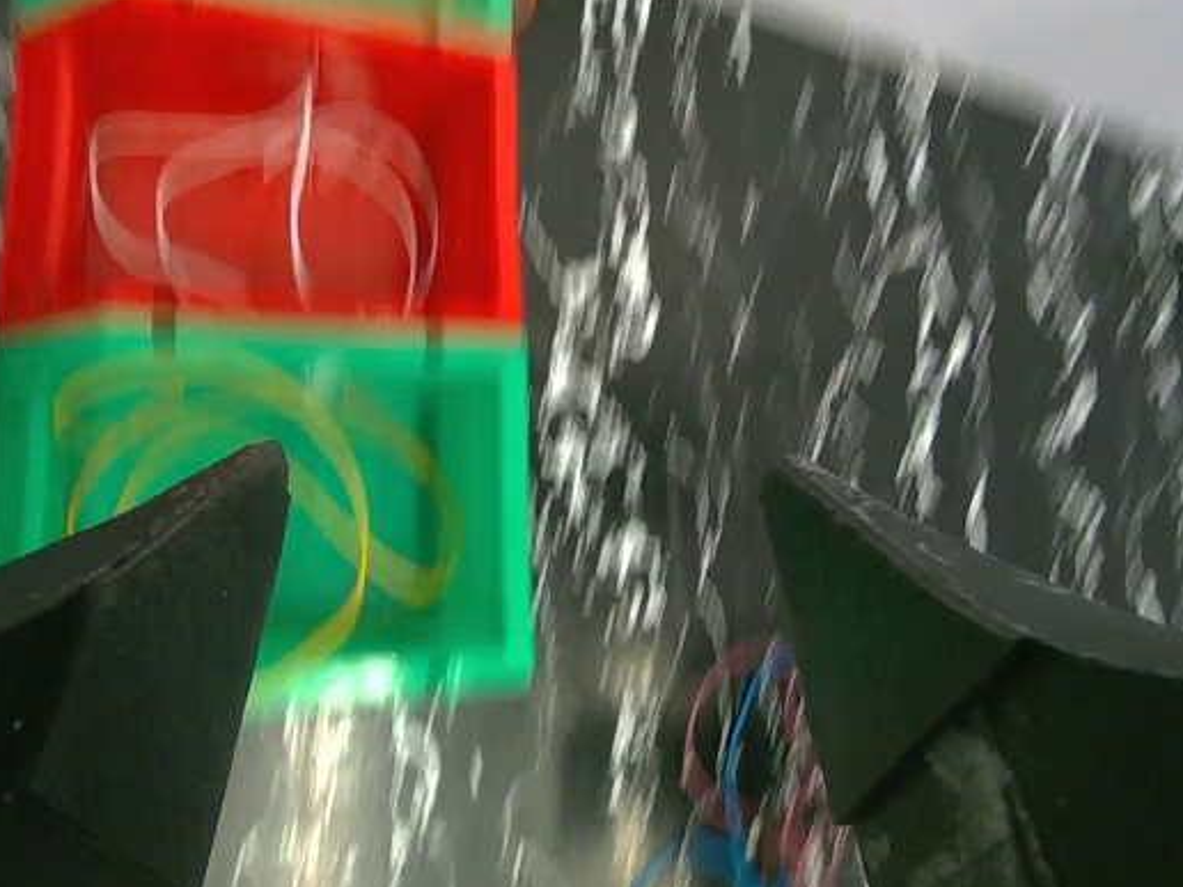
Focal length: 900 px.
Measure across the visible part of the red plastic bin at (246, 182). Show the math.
True size: about 18.2 cm
Edges: (11, 157), (513, 162)
Size in pixels = sqrt((513 - 11)^2 + (162 - 157)^2) = 502 px
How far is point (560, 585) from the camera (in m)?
0.404
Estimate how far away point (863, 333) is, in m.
0.506
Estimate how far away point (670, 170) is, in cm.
47.6
